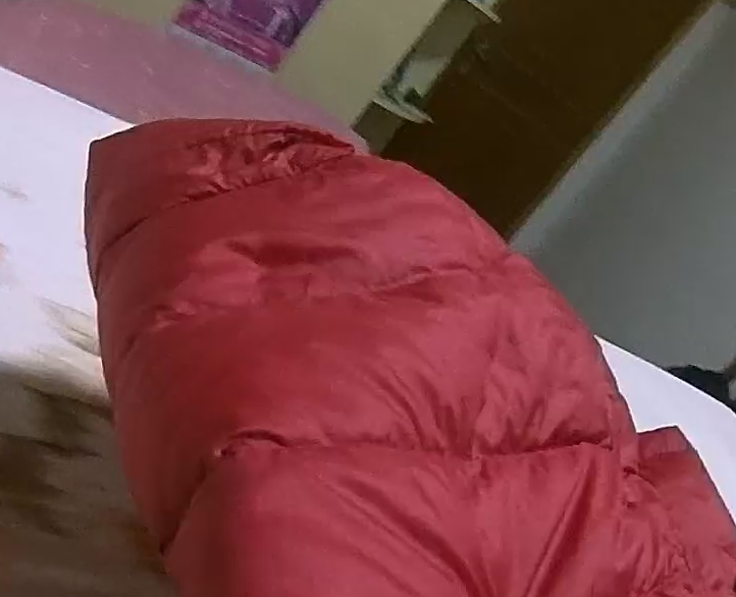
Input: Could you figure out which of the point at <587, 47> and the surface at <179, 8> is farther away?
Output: the point at <587, 47>
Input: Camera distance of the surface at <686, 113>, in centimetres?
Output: 304 centimeters
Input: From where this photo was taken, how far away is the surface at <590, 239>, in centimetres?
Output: 326 centimeters
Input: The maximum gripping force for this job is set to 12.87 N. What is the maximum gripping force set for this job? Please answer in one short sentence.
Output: The maximum gripping force is set to 12.87 N.
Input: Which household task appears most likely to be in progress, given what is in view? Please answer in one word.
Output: Folding
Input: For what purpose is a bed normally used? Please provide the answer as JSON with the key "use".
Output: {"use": "sleeping or resting"}
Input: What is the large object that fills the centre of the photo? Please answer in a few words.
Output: A red quilted, padded item
